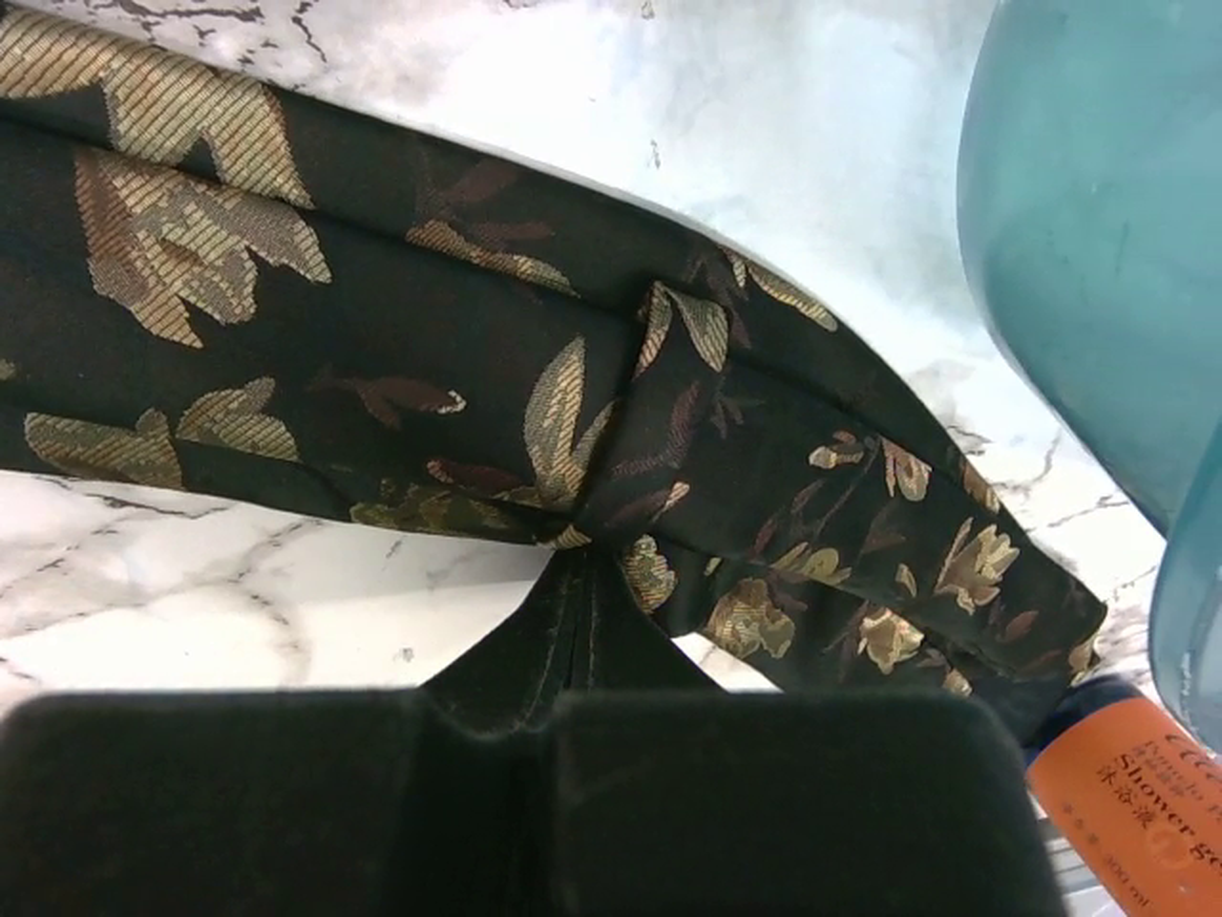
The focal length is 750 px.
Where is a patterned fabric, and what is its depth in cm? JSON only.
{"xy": [281, 300], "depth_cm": 9.8}
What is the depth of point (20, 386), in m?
0.094
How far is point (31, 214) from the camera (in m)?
0.086
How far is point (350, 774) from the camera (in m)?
0.032
